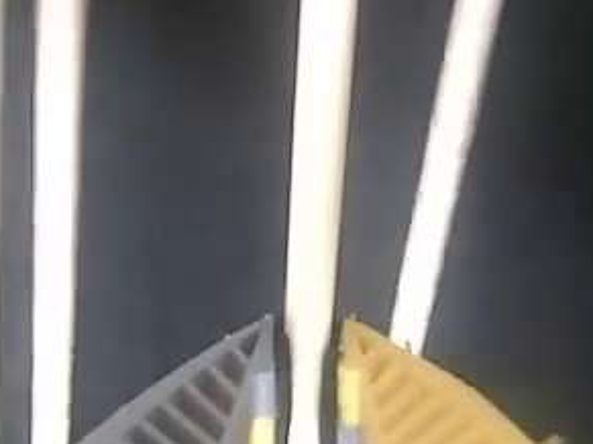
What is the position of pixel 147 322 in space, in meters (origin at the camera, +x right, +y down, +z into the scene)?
(-0.027, 0.018, 0.173)

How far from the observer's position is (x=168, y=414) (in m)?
0.108

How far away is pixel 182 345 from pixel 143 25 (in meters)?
0.059

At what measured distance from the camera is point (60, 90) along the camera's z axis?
15.8 centimetres

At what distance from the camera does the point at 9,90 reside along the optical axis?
15.9 cm

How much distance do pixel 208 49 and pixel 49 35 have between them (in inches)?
1.00

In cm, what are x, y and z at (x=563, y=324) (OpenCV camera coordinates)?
(4.8, 1.9, 16.3)

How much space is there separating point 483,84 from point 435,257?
1.26 inches

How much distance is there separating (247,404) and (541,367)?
0.240ft

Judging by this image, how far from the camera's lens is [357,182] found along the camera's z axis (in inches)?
6.20

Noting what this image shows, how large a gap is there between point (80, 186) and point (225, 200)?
0.025m

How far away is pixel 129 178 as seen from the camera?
6.39 inches

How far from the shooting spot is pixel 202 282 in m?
0.169

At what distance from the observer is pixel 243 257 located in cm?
16.6

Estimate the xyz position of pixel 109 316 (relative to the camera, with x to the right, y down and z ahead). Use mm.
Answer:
(-34, 17, 174)

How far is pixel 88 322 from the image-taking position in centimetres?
17.5

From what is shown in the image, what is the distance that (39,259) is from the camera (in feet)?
0.559

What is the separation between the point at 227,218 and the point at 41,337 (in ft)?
0.141
